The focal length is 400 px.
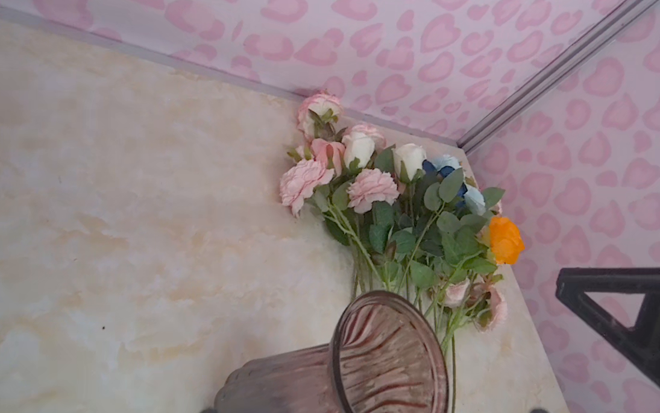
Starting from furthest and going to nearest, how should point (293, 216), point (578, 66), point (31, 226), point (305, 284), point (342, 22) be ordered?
point (578, 66) → point (342, 22) → point (293, 216) → point (305, 284) → point (31, 226)

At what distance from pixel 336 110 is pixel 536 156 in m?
0.49

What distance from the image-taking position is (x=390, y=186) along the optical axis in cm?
56.2

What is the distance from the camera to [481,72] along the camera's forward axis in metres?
0.77

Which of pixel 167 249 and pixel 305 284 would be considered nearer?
pixel 167 249

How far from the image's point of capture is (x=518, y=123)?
2.863 ft

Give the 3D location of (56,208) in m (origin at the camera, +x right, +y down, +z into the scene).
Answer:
(-0.253, 0.001, 0.408)

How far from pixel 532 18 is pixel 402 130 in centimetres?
30.6

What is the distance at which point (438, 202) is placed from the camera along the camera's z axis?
0.60 meters

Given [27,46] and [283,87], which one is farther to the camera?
[283,87]

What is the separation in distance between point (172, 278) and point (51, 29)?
31.8 cm

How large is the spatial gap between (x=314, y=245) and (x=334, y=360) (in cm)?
31.7

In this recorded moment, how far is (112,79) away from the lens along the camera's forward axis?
505mm

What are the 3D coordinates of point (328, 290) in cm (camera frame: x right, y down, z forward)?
(0.0, 10.3, 53.2)

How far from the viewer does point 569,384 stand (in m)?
0.76

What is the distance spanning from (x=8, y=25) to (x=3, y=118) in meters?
0.12

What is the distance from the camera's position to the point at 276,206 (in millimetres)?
552

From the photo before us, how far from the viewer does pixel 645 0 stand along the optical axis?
658 mm

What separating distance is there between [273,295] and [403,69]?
0.45m

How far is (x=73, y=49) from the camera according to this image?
19.51 inches

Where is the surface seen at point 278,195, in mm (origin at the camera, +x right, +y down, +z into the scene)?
(-67, -14, 560)

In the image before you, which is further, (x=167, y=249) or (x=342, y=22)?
(x=342, y=22)

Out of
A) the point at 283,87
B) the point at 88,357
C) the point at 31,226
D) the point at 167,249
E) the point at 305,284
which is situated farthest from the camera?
the point at 283,87
